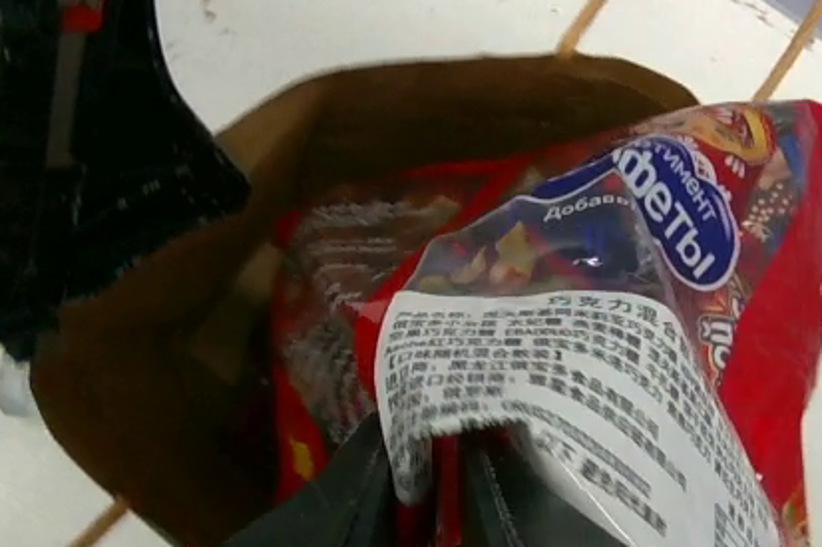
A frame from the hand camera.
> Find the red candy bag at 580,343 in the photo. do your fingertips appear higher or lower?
Lower.
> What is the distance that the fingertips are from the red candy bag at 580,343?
36 mm.
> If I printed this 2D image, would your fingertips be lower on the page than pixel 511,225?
Yes.
